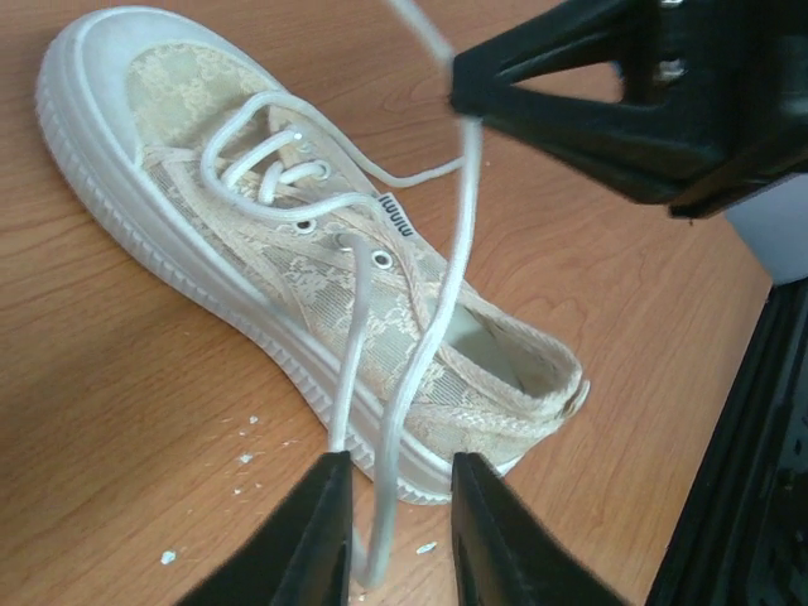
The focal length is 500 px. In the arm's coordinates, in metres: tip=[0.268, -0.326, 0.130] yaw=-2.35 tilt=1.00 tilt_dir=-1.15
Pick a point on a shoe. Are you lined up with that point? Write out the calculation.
Shoe: at (225, 183)
Where the gripper would land, going straight down: (249, 517)
Error right in the picture ≈ -0.037 m
Error up in the picture ≈ 0.106 m
Picture right, in the arm's axes = (cos(yaw), sin(yaw)) = (cos(-2.35), sin(-2.35)) = (-0.703, -0.711)
Picture up, in the arm's axes = (-sin(yaw), cos(yaw)) = (0.711, -0.703)
Move = error right × picture right + error up × picture up = -0.037 × (-0.703, -0.711) + 0.106 × (0.711, -0.703) = (0.101, -0.048) m
Goal = tip + move = (0.268, -0.326) + (0.101, -0.048) = (0.369, -0.374) m
Length of the move = √(0.101² + (-0.048)²) = 0.112 m
Lined up (within 0.02 m)? 0.112 ≥ 0.02, so no
